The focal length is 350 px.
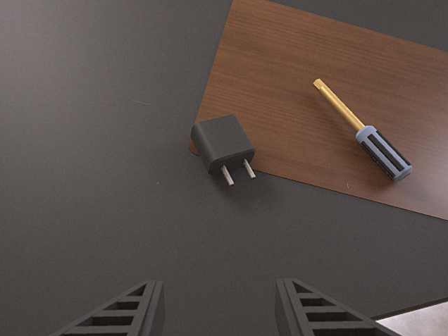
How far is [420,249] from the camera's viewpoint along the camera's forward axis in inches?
11.07

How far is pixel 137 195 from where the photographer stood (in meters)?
0.26

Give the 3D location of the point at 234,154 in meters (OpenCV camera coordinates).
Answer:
(0.008, -0.010, 0.269)

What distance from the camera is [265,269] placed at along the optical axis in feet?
0.81

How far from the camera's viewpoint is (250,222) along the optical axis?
0.874 feet

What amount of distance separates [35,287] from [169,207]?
98 mm

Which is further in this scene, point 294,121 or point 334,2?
point 334,2

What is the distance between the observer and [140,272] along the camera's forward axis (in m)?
0.23

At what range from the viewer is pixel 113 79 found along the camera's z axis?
320 millimetres

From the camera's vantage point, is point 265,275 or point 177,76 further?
point 177,76

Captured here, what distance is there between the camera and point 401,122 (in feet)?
1.18

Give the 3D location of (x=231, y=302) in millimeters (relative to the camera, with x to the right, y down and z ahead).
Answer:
(5, 88, 232)

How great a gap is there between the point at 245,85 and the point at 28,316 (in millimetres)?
257

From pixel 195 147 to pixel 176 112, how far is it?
4.5 centimetres

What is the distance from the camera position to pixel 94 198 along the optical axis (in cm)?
25.4

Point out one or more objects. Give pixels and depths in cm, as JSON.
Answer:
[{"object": "plug", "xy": [223, 146], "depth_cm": 27.1}, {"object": "screwdriver", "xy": [370, 139], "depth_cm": 31.3}]

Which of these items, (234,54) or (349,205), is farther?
(234,54)

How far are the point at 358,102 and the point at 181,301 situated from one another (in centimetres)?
26.2
